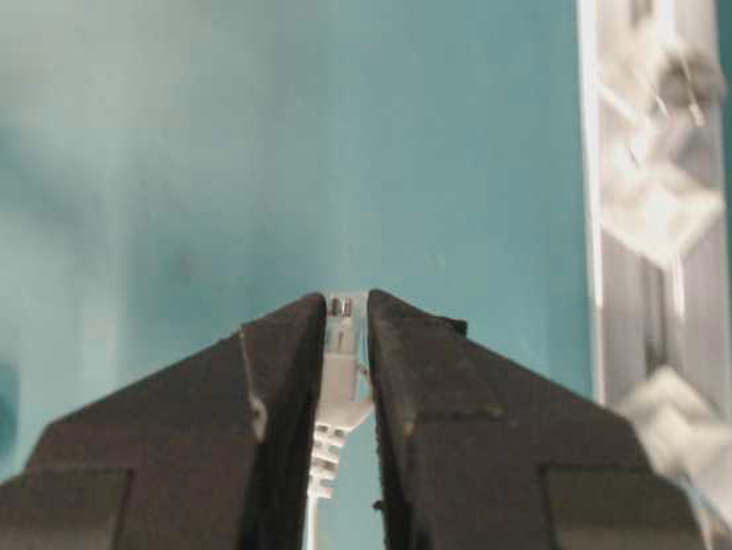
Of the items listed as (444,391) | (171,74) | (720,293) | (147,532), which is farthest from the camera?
(171,74)

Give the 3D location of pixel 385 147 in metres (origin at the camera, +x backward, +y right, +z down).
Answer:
(-0.242, 0.006, -0.036)

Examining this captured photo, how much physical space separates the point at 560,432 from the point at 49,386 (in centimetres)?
21.0

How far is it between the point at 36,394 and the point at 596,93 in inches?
7.15

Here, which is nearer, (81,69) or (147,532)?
(147,532)

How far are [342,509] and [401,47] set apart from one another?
0.427 feet

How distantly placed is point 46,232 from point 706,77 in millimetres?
189

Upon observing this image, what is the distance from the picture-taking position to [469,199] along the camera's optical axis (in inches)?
9.28

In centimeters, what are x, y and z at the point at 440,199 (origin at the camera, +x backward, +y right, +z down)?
(-23.7, 2.0, -2.1)

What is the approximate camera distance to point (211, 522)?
0.069 metres

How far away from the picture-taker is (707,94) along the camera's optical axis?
19.4cm

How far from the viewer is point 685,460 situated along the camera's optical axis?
0.611 ft

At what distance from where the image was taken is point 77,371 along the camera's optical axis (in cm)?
25.6

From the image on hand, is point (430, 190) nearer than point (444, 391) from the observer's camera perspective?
No

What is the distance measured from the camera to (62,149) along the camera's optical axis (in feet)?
0.865

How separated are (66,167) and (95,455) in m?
0.204

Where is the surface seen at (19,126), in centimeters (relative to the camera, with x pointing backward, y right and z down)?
(-26.7, -10.8, -4.6)

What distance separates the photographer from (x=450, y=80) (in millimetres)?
240

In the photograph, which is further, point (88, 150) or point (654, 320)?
point (88, 150)

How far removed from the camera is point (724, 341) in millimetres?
190

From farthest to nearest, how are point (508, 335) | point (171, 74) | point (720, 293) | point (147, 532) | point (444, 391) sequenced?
point (171, 74) > point (508, 335) > point (720, 293) > point (444, 391) > point (147, 532)

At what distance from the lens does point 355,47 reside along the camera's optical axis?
24.6 centimetres
